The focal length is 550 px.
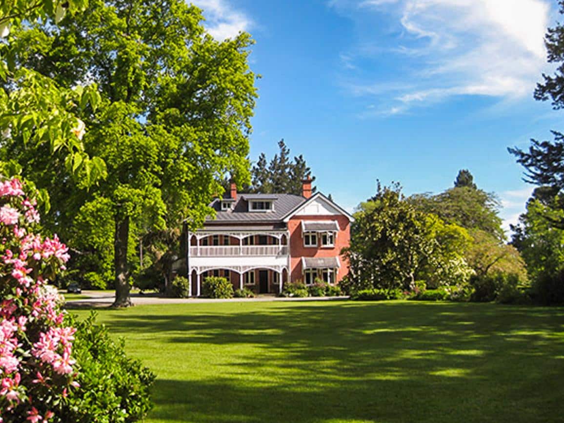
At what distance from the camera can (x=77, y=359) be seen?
516cm

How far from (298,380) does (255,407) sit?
6.22 ft

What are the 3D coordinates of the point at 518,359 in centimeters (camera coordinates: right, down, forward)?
(468, 292, 1095)

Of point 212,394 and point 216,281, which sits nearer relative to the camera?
point 212,394

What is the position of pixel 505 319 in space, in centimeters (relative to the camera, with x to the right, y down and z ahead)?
(765, 369, 1895)

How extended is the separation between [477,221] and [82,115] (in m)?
56.6

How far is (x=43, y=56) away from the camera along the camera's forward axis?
27.4 metres

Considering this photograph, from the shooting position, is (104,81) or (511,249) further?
(511,249)

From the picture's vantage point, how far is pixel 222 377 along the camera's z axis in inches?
368

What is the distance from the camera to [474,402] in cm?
754

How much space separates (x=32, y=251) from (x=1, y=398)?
45.6 inches

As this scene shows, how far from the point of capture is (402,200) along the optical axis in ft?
122

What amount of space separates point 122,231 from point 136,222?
9.28ft

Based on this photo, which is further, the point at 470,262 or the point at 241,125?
the point at 470,262

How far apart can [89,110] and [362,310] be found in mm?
15777

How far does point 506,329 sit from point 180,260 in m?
40.8

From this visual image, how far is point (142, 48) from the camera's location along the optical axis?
27.2 m

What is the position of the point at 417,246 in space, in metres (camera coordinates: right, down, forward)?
(8.69, 2.25, 35.56)

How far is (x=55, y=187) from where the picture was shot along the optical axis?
27.4m

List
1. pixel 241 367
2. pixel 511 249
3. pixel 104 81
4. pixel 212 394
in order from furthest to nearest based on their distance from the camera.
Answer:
pixel 511 249 → pixel 104 81 → pixel 241 367 → pixel 212 394

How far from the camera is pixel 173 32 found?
95.1 ft

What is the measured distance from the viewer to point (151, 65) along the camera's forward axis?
1128 inches

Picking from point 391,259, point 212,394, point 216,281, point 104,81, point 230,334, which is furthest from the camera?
point 216,281
